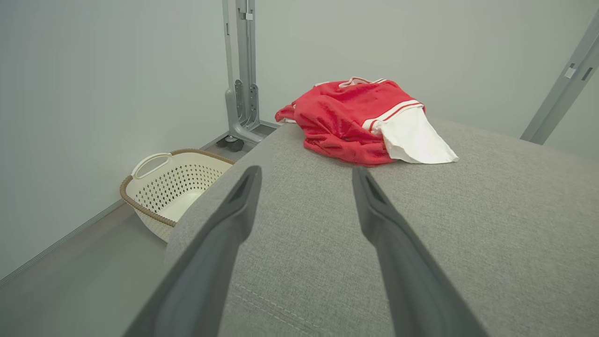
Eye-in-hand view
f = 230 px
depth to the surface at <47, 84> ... 391 mm
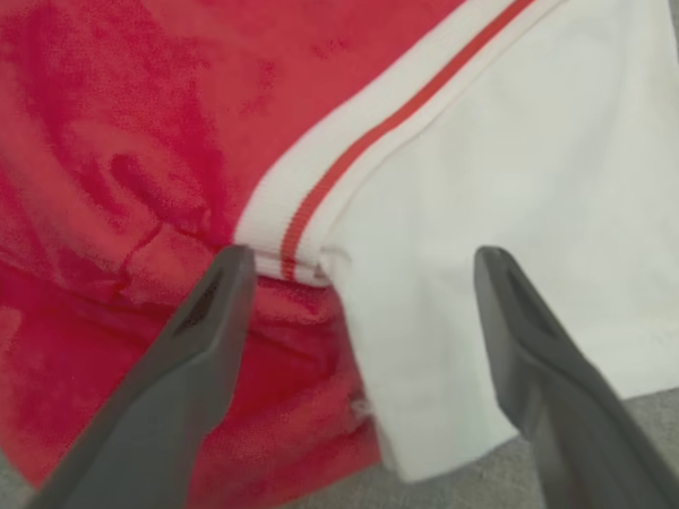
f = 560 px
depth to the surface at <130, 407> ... 69 mm
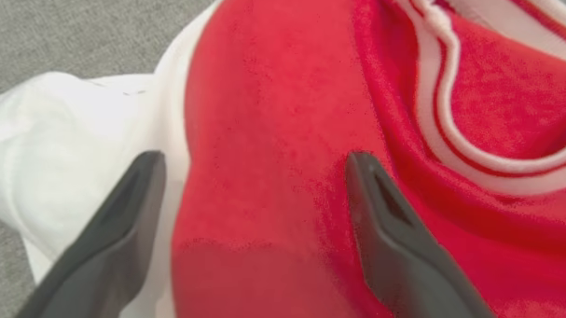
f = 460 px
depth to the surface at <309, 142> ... 107 mm
